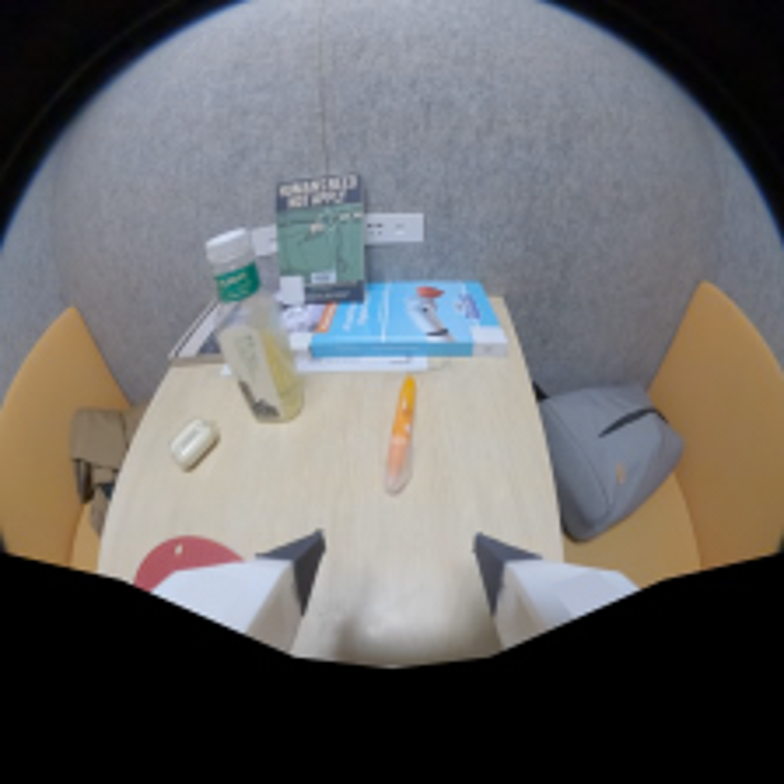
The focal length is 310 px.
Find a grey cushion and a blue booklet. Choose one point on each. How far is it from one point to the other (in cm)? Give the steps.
Grey cushion: at (610, 446), depth ~ 41.0 cm
Blue booklet: at (407, 316), depth ~ 42.1 cm
Difference in the image plane ~ 39.6 cm
Depth difference = 42.1 - 41.0 = 1.1 cm
Distance = sqrt(difference in the image plane**2 + depth difference**2) = sqrt(39.6**2 + 1.1**2) = 39.6 cm
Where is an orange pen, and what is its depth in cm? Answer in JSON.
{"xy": [397, 463], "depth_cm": 26.1}
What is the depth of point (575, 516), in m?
0.429
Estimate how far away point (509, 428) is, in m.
0.305
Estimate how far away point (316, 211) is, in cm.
39.3
